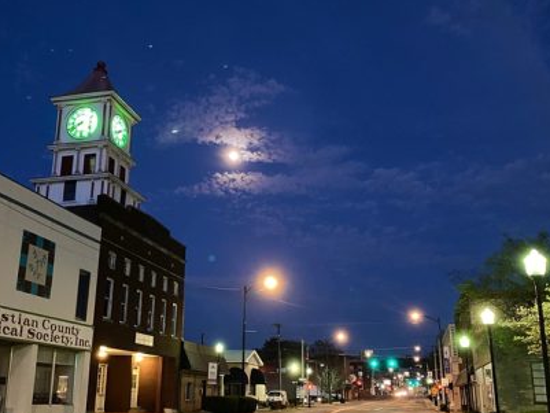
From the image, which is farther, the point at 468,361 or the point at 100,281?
the point at 468,361

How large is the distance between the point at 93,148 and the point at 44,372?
28307 mm

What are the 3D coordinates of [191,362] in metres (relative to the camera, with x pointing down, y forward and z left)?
(11.70, 48.19, 6.27)

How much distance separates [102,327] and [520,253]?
2199cm

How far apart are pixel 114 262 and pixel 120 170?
2068 cm

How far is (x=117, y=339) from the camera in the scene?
37.7 meters

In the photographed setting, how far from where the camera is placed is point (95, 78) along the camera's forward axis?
190 feet

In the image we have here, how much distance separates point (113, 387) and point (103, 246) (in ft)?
36.9

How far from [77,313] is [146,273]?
33.2 ft

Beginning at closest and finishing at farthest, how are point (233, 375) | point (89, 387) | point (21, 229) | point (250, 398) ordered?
1. point (21, 229)
2. point (89, 387)
3. point (250, 398)
4. point (233, 375)

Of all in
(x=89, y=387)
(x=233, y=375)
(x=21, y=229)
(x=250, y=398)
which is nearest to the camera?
(x=21, y=229)

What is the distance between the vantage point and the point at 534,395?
3388 centimetres

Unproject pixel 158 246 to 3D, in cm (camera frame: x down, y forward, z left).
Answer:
(281, 4538, 824)

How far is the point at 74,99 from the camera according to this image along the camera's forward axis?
55.4 m

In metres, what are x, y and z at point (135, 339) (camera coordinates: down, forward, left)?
(8.36, 40.20, 8.79)

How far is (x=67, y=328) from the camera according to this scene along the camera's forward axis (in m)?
31.6

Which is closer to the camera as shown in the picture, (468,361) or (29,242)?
(29,242)

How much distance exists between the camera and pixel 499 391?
35.0 meters

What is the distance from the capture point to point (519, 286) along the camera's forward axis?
2986cm

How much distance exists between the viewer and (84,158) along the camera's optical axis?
2168 inches

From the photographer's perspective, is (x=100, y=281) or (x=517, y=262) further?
(x=100, y=281)

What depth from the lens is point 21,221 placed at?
91.7 ft

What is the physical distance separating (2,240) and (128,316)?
14.5m
